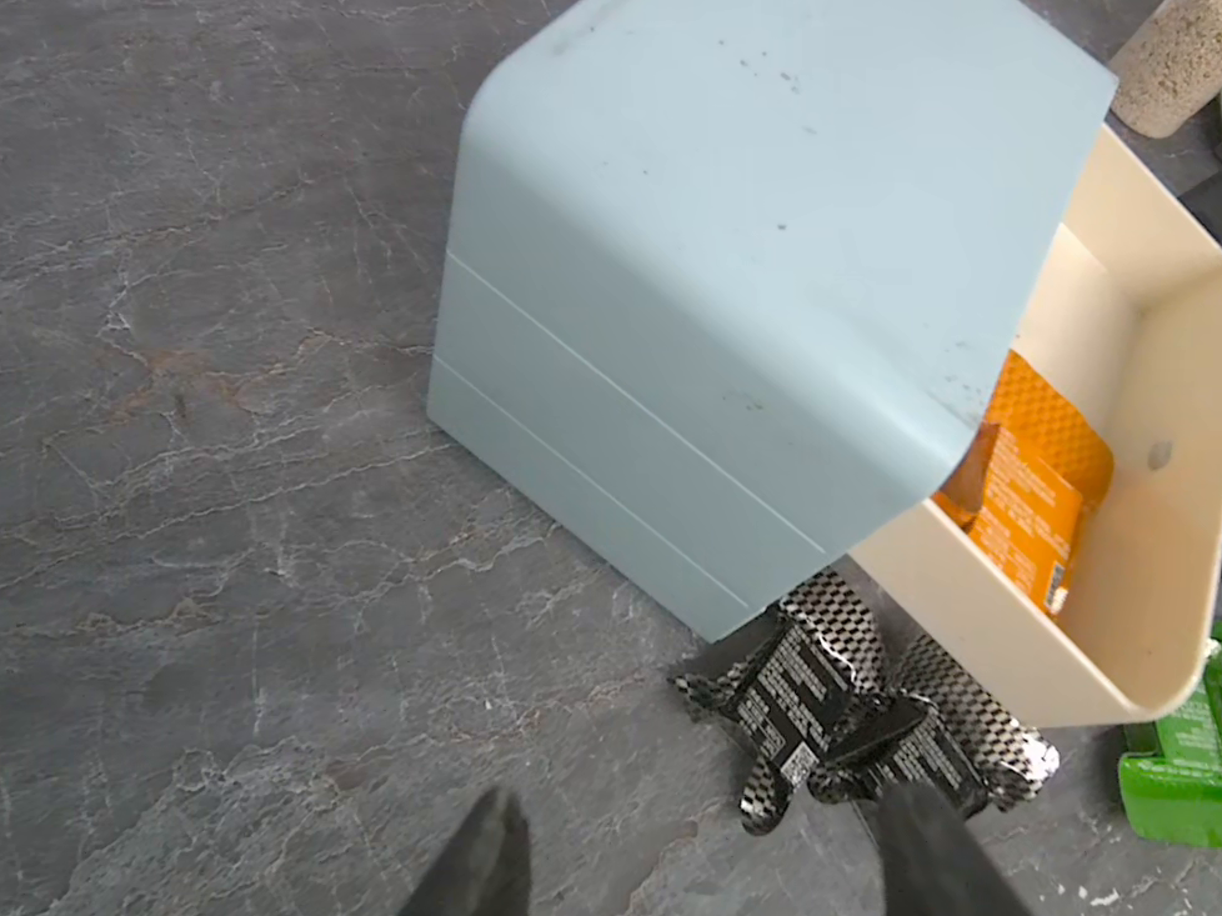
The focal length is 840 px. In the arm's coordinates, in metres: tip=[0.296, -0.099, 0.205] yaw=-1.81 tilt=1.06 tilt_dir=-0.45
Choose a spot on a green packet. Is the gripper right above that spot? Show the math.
Green packet: at (1192, 802)
Spot straight below the gripper: (482, 870)
Error right in the image ~ 0.275 m
Error up in the image ~ 0.022 m
Image right, in the arm's axes = (cos(yaw), sin(yaw)) = (cos(-1.81), sin(-1.81)) = (-0.237, -0.972)
Image up, in the arm's axes = (-sin(yaw), cos(yaw)) = (0.972, -0.237)
Move = error right * image right + error up * image up = 0.275 * (-0.237, -0.972) + 0.022 * (0.972, -0.237) = (-0.044, -0.273) m
New position = tip + move = (0.296, -0.099) + (-0.044, -0.273) = (0.252, -0.372) m
Length of the move = sqrt((-0.044)**2 + (-0.273)**2) = 0.277 m
Lined up (within 0.02 m)? 0.277 >= 0.02, so no
